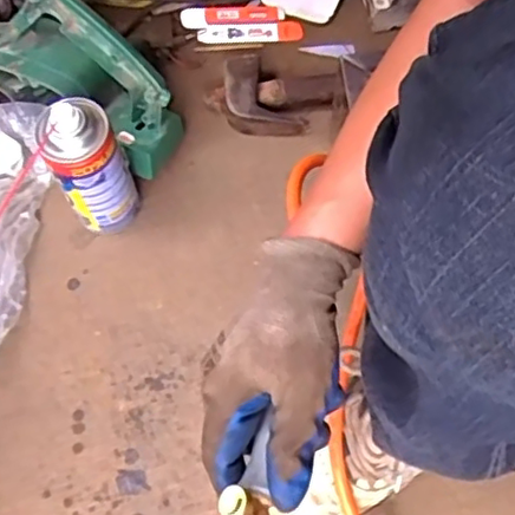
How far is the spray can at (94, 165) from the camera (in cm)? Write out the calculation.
Endpoints: (57, 101), (119, 230)
True span: about 13.3 cm
Apparent span = sqrt((119 - 57)^2 + (230 - 101)^2) = 143 px
Focal length: about 700 px
Distance from the camera = focal length * true span / apparent span = 700 * 13.3 / 143 = 65.1 cm
